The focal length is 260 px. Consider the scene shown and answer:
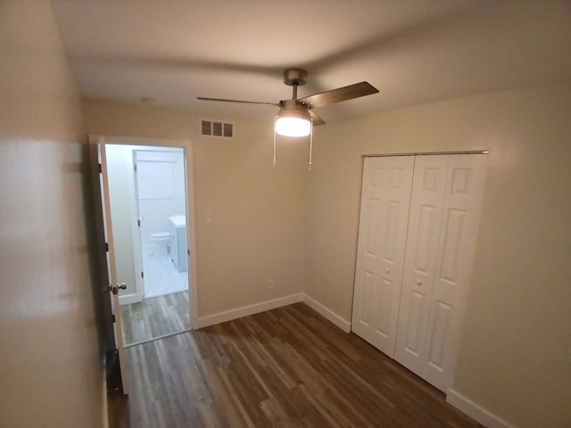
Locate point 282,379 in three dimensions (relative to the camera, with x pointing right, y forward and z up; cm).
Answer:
(-3, 242, -153)

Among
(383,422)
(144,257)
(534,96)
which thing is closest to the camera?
(534,96)

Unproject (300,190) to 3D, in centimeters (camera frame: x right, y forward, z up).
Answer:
(20, 361, 33)

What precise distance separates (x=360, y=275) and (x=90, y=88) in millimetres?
3078

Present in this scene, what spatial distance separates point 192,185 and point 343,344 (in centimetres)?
244

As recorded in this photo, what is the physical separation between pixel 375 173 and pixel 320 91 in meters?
1.05

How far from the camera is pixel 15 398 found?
43 cm

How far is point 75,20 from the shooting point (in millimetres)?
1200

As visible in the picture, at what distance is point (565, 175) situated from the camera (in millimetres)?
1600

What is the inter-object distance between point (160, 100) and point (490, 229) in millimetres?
2935

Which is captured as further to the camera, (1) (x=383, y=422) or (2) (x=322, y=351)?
(2) (x=322, y=351)

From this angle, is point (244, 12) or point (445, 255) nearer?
point (244, 12)

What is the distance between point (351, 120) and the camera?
289 cm

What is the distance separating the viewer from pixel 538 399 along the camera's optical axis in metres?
1.74

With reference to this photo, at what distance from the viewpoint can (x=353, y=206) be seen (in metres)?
2.99

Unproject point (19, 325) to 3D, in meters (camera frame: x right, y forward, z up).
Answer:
(-0.49, 0.48, -0.20)

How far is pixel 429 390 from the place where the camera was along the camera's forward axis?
2.33 metres

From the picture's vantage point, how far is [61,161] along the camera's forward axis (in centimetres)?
112

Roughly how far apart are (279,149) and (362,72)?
1718mm

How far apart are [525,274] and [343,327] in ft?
6.38

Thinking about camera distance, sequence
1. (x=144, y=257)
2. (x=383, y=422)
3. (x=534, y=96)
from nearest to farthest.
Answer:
(x=534, y=96) < (x=383, y=422) < (x=144, y=257)

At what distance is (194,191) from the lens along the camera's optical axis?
9.53ft
